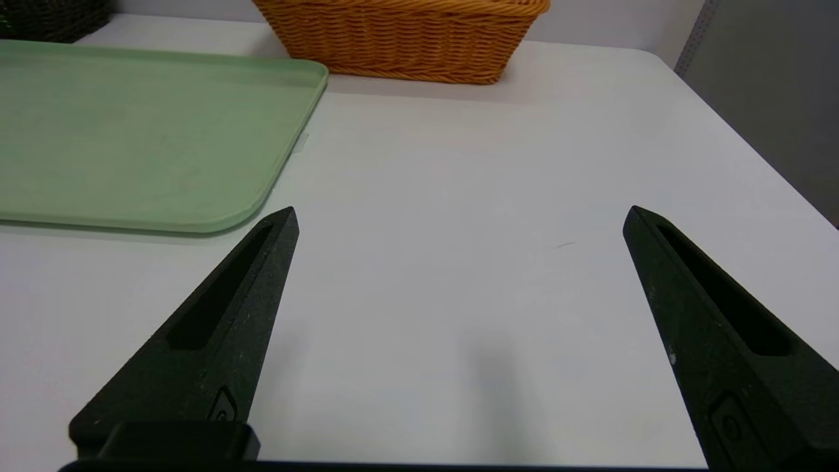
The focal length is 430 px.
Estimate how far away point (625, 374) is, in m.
0.204
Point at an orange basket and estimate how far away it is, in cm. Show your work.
Location: (400, 39)
Edge pixels: (281, 42), (520, 42)
Size in pixels = 520 - 281 = 239 px
Physical size ≈ 24.0 cm
Distance = focal length · physical size / size in pixels = 430 · 24.0 / 239 = 43.2 cm
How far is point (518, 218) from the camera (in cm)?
28.8
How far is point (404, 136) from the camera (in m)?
0.362
